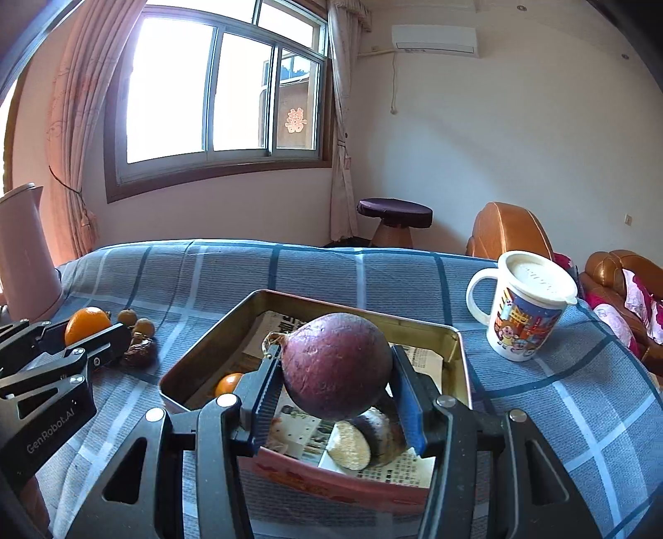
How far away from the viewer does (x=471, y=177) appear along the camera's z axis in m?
1.873

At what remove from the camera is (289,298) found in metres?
0.244

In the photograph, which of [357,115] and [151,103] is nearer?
[151,103]

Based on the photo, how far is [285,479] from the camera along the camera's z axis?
116mm

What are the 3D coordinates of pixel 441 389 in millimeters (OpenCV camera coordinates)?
(94, 92, 198)

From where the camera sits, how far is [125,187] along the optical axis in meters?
0.776

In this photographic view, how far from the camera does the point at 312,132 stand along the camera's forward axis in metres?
1.900

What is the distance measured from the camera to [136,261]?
0.975 ft

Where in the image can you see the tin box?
[195,365]

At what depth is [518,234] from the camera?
35.64 inches

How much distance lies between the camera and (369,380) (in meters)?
0.091

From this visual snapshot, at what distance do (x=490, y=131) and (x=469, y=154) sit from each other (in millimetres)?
318

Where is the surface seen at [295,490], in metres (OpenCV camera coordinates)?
(-0.025, 0.130, 0.121)

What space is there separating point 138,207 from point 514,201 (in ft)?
8.775

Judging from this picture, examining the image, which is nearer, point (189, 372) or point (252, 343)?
point (189, 372)

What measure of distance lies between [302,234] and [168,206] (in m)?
1.193

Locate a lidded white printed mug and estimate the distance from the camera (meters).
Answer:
[523,306], 0.192 meters

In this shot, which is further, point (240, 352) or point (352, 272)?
point (352, 272)

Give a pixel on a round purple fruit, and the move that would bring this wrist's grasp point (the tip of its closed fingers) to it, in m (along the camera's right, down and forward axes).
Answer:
(335,365), offset (-0.001, -0.008, -0.040)

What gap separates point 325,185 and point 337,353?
2249 millimetres
